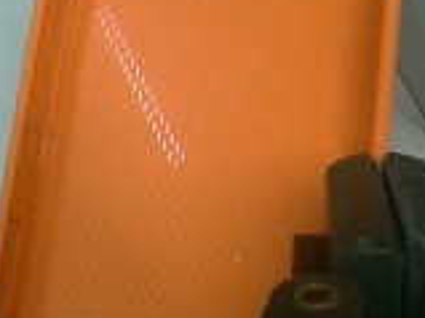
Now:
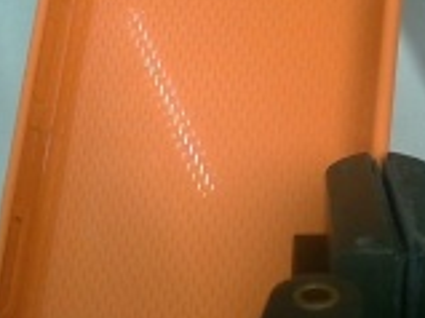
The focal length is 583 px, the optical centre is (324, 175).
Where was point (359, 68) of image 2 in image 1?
moved
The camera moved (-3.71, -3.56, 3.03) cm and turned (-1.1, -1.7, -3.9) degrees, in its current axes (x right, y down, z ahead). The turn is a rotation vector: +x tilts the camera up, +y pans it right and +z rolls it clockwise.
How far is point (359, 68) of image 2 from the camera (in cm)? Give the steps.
Same point in image 1: it moved, so can't triangulate
Depth ≈ 10.3 cm
